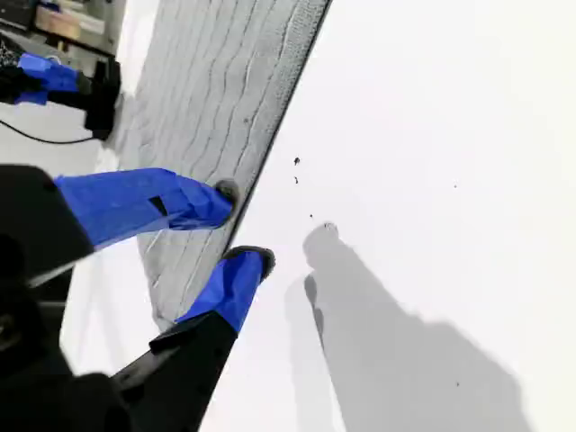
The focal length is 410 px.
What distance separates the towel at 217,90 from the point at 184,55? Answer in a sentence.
It's about 8.9 centimeters.
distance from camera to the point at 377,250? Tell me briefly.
Roughly 12.8 centimeters from the viewpoint.
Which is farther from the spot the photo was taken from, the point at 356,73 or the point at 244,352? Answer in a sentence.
The point at 244,352 is more distant.
